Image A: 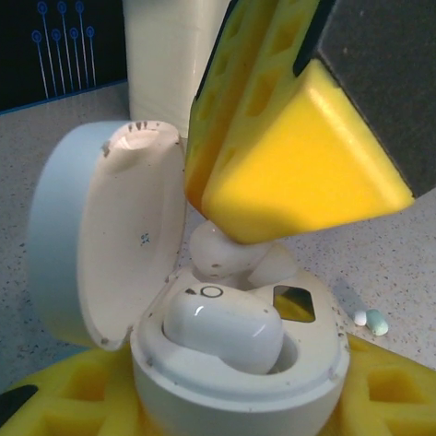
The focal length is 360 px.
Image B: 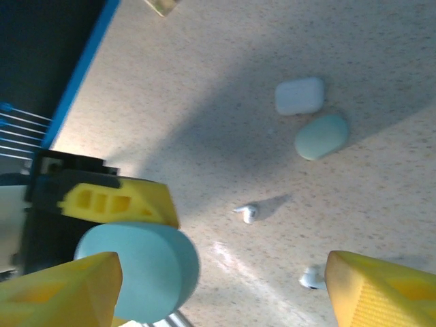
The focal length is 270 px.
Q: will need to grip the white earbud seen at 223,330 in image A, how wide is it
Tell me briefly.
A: The estimated width of the white earbud seen at 223,330 in image A is 1.1cm.
